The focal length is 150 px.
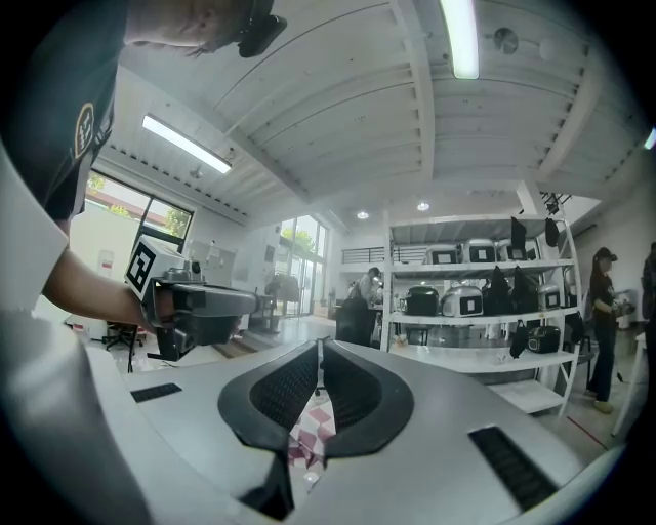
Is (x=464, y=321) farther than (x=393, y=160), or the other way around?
(x=393, y=160)

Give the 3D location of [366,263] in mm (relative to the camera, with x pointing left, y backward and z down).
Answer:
(-1548, -5929, 37)

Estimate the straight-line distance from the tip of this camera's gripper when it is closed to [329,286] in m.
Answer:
6.309

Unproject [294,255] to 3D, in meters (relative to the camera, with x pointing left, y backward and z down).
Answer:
(1.085, -5.226, -0.212)

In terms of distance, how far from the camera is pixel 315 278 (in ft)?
20.092

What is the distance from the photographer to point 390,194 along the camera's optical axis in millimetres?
2008

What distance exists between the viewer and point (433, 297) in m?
1.174

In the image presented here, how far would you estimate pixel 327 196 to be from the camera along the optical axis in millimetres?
2401

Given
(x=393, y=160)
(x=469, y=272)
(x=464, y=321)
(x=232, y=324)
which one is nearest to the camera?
(x=232, y=324)

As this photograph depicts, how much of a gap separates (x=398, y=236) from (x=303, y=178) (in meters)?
1.634

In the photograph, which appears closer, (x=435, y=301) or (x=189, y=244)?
(x=435, y=301)

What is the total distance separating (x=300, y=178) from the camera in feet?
7.290

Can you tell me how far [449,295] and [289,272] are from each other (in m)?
4.490

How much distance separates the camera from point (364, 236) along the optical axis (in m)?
6.253

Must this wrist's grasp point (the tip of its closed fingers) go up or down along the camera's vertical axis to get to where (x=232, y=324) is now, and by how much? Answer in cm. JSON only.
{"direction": "down", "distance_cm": 3.7}

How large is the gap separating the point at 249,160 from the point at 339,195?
138.7cm

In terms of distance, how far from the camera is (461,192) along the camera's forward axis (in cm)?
165.1

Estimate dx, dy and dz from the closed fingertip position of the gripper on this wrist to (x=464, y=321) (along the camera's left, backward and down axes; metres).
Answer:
(-1.040, -0.788, 0.391)

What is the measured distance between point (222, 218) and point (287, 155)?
7.245ft

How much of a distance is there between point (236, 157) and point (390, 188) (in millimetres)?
2187

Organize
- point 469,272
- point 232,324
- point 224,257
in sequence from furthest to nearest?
point 224,257
point 469,272
point 232,324

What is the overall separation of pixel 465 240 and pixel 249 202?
3629 mm

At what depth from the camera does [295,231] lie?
208.42 inches

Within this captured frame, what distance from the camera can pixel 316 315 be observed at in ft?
19.127

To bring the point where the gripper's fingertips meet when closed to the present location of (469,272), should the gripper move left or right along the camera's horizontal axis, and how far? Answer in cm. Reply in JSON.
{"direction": "right", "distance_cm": 141.3}

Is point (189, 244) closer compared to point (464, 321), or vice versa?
point (464, 321)

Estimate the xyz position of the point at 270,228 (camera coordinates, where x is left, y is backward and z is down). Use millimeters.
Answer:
(1567, -4129, -943)
